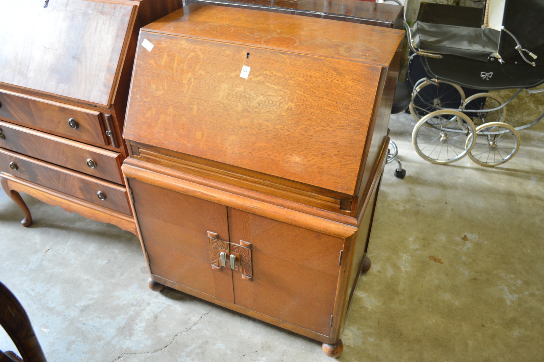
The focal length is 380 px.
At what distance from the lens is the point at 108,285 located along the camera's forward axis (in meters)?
1.92

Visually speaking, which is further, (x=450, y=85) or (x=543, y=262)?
(x=450, y=85)

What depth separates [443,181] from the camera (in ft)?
8.88

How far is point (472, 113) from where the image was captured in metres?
3.33

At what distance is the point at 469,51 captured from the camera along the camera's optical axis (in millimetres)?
2508

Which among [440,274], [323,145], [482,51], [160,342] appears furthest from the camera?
[482,51]

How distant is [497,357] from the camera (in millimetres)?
1638

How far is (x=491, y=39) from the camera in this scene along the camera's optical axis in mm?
2598

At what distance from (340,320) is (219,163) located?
770 mm

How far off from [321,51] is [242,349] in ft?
4.08

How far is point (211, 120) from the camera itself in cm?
125

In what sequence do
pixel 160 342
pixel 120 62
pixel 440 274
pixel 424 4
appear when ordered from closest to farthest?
pixel 120 62
pixel 160 342
pixel 440 274
pixel 424 4

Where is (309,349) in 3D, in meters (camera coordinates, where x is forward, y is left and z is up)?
(1.65, -0.16, -0.72)

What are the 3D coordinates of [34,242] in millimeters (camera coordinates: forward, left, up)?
(2148, 1332, -346)

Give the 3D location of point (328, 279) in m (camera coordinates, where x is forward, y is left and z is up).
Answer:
(1.34, -0.20, -0.35)

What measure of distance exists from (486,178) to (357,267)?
1582 mm

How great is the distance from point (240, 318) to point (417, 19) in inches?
99.5

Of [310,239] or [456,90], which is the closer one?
[310,239]

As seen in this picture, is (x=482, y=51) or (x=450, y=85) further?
(x=450, y=85)

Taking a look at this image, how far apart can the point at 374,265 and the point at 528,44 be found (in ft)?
5.45

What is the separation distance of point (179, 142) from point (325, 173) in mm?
511

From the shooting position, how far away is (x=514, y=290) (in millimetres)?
1934

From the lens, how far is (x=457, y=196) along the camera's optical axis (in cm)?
256
